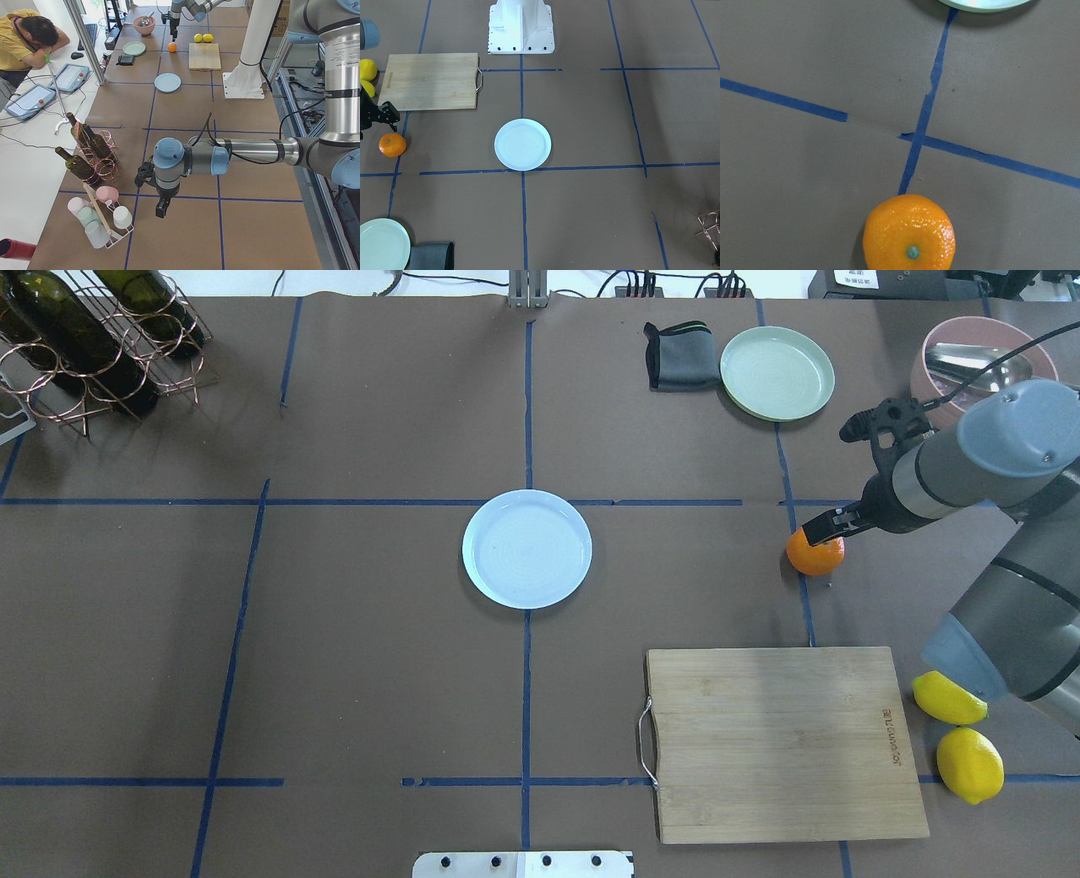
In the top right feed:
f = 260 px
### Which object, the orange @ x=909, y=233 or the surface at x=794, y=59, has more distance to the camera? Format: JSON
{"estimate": "surface at x=794, y=59"}

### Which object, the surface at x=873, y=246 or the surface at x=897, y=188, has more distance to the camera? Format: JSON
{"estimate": "surface at x=897, y=188"}

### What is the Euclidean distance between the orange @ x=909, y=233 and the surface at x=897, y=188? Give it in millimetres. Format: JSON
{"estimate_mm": 62}

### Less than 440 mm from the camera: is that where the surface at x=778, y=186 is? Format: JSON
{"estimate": true}

